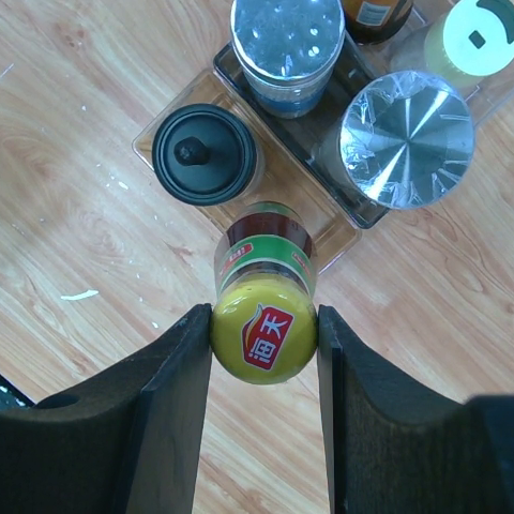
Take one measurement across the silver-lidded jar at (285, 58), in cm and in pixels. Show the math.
Real size ≈ 4.9 cm
Edges: (238, 58), (336, 58)
Size in the image = 336 − 238 = 98 px
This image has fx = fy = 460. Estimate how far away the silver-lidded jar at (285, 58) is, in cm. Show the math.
Distance = focal length × real size ÷ size in the image = 460 × 4.9 ÷ 98 = 23.0 cm
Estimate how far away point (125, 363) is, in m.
0.10
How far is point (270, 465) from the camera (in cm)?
43.5
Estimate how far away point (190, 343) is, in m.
0.11
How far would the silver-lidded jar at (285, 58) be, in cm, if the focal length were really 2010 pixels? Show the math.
Distance = focal length × real size ÷ size in the image = 2010 × 4.9 ÷ 98 = 100.5 cm
